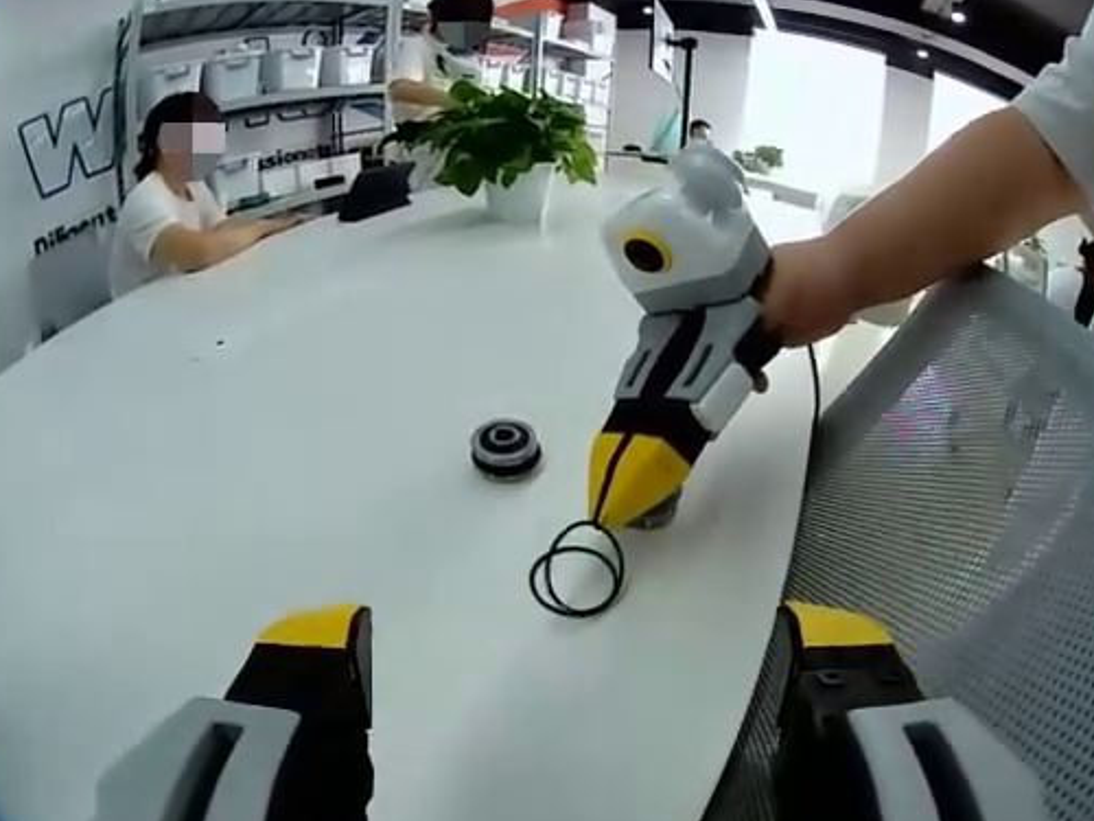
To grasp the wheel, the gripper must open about 4.3 cm.
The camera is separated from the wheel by 27.5 cm.
